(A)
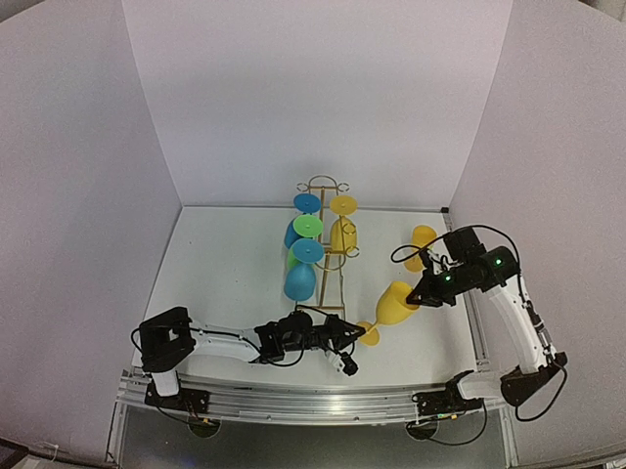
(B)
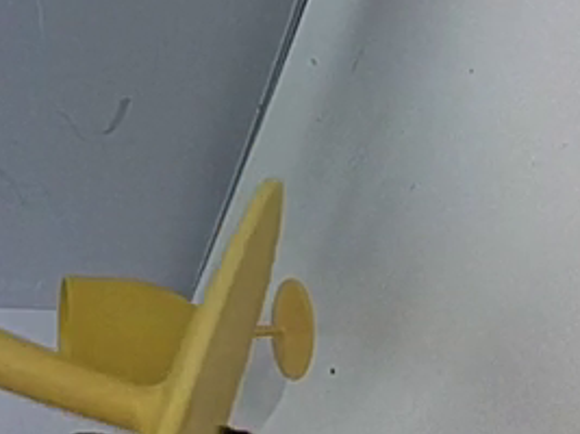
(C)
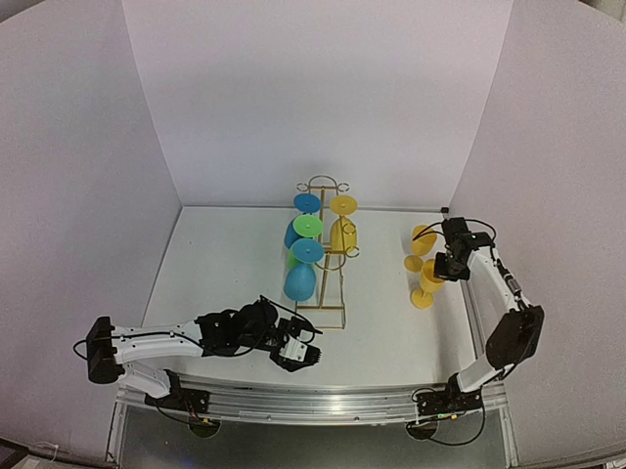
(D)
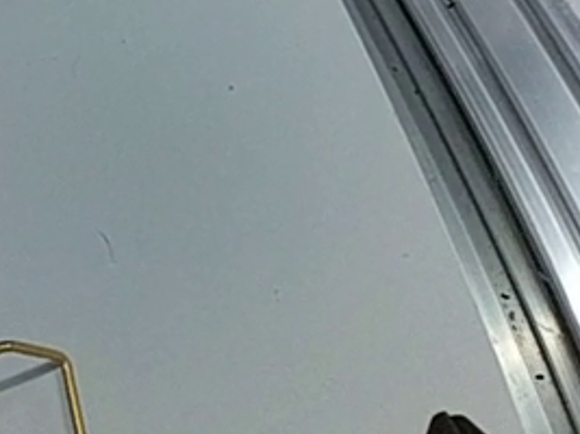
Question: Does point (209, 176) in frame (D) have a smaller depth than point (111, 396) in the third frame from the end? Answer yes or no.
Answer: no

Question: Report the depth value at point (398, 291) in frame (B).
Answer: around 16.1 inches

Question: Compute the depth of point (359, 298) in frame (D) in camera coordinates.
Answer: around 11.9 inches

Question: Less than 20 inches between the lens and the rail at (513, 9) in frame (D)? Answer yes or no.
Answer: yes

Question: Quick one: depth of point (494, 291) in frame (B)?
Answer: around 13.1 inches

